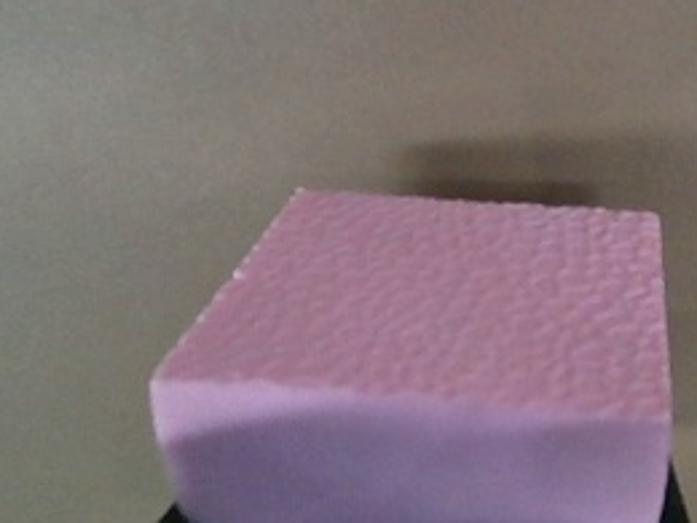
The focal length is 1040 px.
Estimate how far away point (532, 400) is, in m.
0.116
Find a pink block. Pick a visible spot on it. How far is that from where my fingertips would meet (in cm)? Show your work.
Where the fingertips would meet: pixel (441, 522), depth ≈ 16.4 cm
Pink block: pixel (411, 414), depth ≈ 11.6 cm
Forward = object depth - fingertip depth = 11.6 - 16.4 = -4.8 cm
Right of the fingertips ≈ 0.0 cm
Down from the fingertips ≈ -3.0 cm
Straight-line distance = sqrt(forward^2 + right^2 + down^2) = sqrt((-4.8)^2 + 0.0^2 + (-3.0)^2) = 5.7 cm
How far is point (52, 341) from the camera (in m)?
0.213
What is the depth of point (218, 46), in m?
0.185
